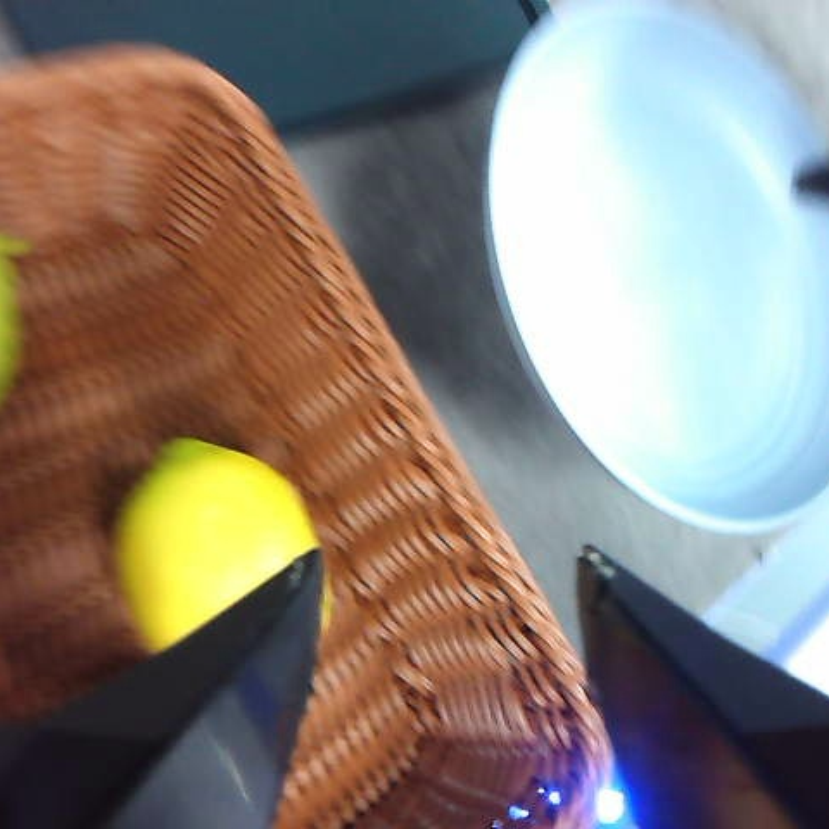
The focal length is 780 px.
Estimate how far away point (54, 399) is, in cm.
25.9
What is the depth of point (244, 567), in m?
0.224
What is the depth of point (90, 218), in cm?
28.0
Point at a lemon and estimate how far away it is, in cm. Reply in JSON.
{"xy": [209, 525], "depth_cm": 22.4}
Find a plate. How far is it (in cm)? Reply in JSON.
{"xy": [689, 301], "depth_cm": 37.6}
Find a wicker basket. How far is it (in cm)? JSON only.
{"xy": [194, 303], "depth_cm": 29.1}
